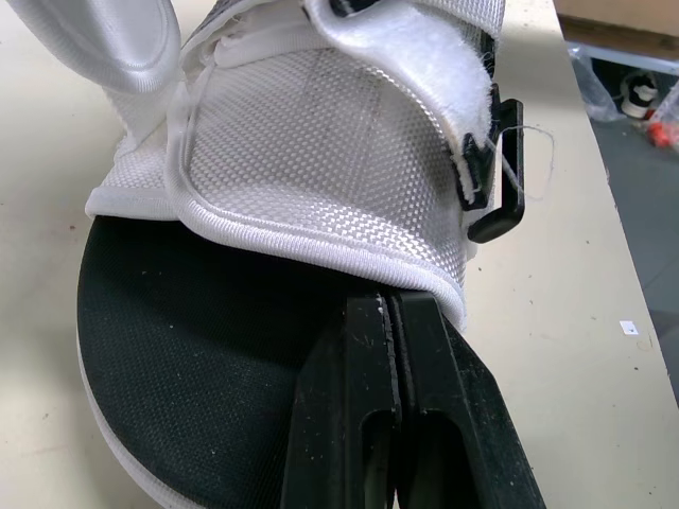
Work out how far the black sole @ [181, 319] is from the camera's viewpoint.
Seen from the camera, the black sole @ [181, 319] lies at a depth of 9.8 centimetres.

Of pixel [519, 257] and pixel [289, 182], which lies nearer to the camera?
Weighing pixel [519, 257] against pixel [289, 182] for camera distance, the nearer is pixel [289, 182].

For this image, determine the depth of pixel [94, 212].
The camera sees pixel [94, 212] at a depth of 11.5 centimetres.

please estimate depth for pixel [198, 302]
Pixel [198, 302] is at a depth of 10.0 centimetres.

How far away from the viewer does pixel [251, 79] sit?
The z-distance from the camera to pixel [251, 79] is 9.8 centimetres.

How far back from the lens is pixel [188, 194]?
Along the camera's viewing axis, pixel [188, 194] is 8.8 centimetres out.

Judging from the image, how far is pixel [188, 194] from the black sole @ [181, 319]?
The 3D distance between pixel [188, 194] and the black sole @ [181, 319] comes to 3.0 centimetres.

